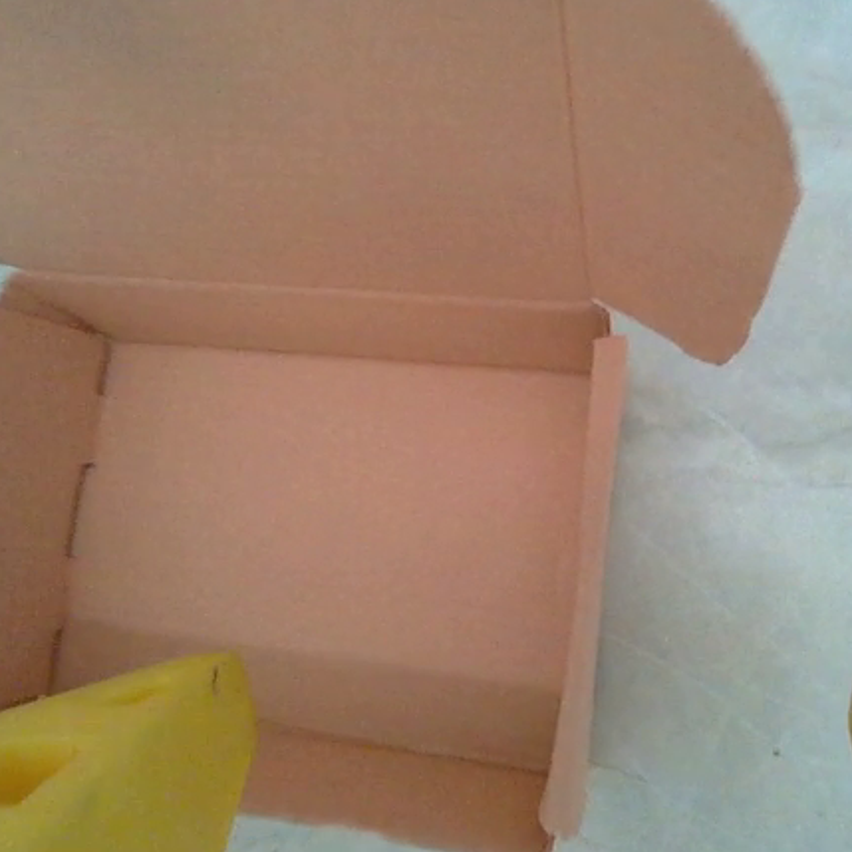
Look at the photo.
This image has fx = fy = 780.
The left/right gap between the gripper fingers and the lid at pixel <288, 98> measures 3.8 cm to the left.
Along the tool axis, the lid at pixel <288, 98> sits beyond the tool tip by 5.4 cm.
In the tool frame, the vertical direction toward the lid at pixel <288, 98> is up.
